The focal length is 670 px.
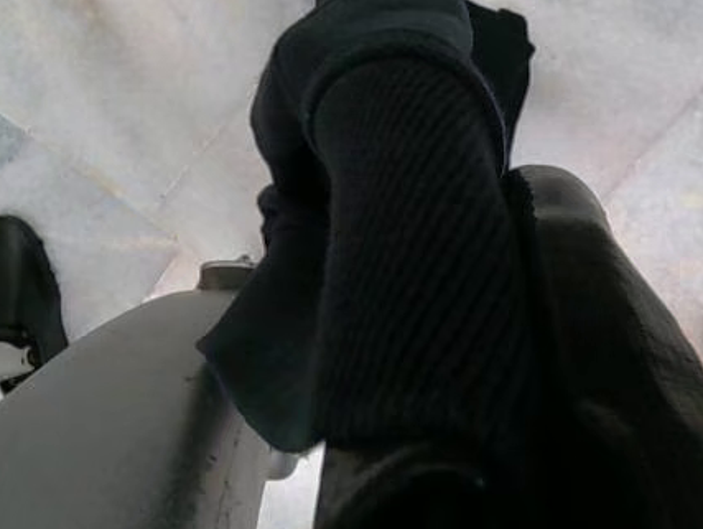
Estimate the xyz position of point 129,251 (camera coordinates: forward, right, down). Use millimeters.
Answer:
(650, -207, -13)

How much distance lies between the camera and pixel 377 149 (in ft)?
0.222

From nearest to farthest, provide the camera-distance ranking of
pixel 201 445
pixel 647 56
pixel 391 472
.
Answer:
pixel 391 472
pixel 201 445
pixel 647 56

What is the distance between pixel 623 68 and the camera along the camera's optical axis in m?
0.598

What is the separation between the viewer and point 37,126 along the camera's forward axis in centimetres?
63.9

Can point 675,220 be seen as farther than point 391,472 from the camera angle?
Yes

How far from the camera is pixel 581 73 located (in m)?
0.601

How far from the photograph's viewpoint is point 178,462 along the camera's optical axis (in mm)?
166

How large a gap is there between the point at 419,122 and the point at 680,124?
2.058ft

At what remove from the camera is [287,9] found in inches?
23.89

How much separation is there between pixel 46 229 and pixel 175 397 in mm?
540

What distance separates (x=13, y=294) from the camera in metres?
0.641

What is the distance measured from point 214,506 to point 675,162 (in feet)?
1.911

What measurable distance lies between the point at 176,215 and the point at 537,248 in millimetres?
604

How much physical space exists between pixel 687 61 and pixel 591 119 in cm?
10.4

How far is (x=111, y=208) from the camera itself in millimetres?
645

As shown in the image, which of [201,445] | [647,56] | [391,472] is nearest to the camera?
[391,472]

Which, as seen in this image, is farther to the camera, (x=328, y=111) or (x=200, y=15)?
(x=200, y=15)

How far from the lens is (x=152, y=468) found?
0.550 ft

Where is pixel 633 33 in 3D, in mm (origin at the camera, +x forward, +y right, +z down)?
(593, 261, -214)

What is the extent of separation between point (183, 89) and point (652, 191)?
0.450 m

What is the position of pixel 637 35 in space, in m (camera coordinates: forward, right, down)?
(0.593, 0.266, -0.212)

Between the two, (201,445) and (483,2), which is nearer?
(201,445)
